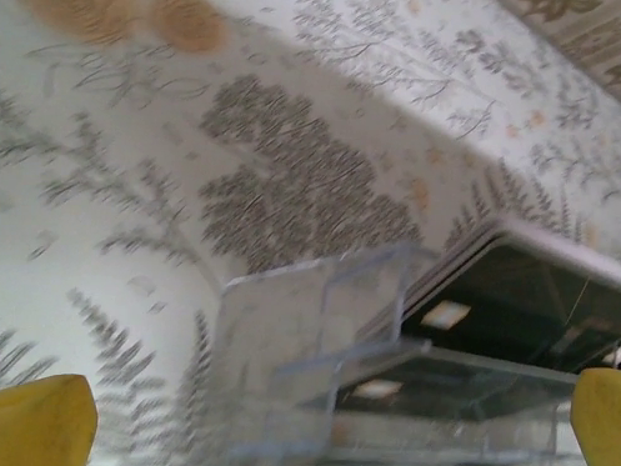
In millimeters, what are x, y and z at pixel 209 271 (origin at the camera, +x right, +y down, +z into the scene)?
(-38, 15, 187)

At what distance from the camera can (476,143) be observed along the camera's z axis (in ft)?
0.984

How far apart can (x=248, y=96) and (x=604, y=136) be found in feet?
1.130

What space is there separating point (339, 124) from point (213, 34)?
2.82 inches

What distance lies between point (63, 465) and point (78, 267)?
0.297 feet

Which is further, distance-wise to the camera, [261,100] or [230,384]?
[261,100]

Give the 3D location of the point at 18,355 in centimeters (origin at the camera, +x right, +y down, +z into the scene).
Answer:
(-8.8, 3.7, 14.9)

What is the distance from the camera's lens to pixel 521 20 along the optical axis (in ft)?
1.210

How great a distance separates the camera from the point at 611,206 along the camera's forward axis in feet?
1.283

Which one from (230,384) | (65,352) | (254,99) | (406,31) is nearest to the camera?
(65,352)

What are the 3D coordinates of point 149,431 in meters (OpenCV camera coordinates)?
(-0.054, 0.066, 0.166)

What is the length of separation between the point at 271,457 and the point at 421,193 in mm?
167

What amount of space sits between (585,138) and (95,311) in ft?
1.267

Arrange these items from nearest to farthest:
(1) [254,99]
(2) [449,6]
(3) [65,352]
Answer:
(3) [65,352] < (1) [254,99] < (2) [449,6]

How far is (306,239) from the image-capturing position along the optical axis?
8.48 inches

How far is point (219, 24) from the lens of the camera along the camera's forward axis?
0.687 feet

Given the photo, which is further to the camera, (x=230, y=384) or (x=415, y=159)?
(x=415, y=159)

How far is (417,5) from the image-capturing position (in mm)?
293

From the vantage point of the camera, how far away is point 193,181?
7.49 inches

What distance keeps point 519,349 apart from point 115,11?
0.187 metres

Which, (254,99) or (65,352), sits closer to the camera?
(65,352)

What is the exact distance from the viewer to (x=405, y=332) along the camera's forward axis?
0.126m

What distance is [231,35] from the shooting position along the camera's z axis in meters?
0.212
